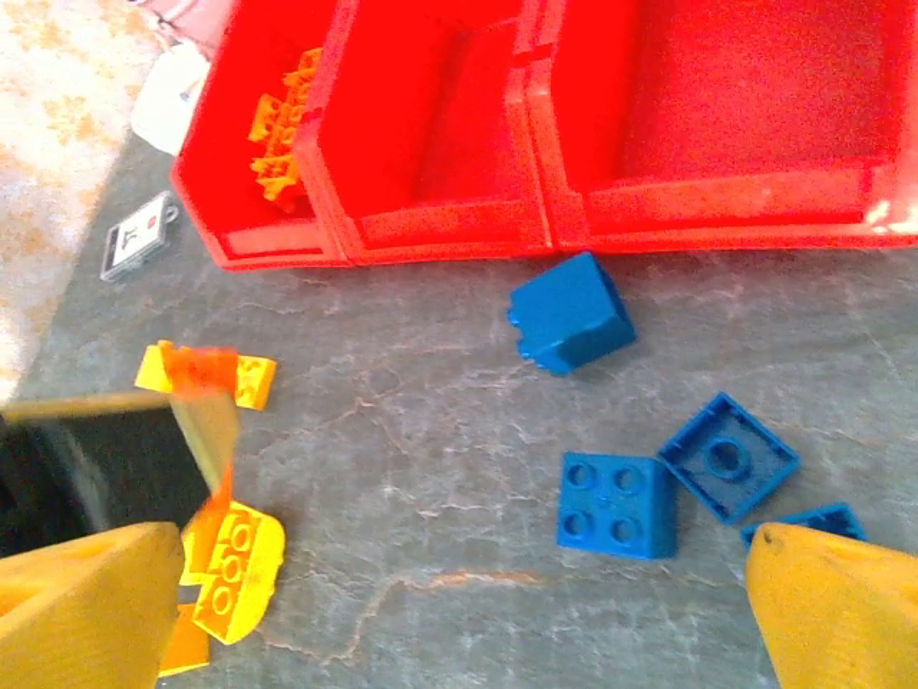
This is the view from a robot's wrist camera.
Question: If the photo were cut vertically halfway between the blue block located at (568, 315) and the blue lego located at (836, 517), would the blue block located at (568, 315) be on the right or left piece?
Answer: Left.

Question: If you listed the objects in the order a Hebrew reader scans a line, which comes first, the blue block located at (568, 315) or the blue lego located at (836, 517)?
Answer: The blue lego.

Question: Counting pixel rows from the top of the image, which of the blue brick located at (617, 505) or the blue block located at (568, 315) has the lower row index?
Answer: The blue block.

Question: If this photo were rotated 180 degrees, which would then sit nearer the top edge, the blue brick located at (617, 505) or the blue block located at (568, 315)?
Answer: The blue brick.

